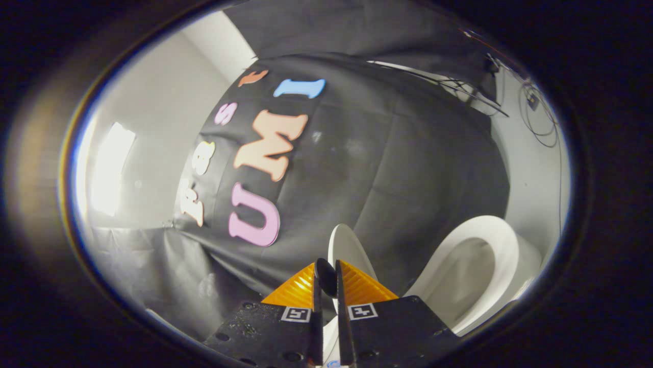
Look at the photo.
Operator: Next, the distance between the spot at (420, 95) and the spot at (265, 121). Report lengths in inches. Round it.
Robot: 28 inches
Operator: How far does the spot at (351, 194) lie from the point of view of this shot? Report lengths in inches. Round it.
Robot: 21 inches
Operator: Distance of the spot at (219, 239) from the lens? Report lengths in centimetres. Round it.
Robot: 66 centimetres
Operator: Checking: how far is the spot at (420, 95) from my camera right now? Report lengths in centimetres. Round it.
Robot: 51 centimetres
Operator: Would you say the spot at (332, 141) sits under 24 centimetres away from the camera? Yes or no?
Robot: No
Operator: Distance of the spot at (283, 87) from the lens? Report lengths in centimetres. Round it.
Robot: 70 centimetres
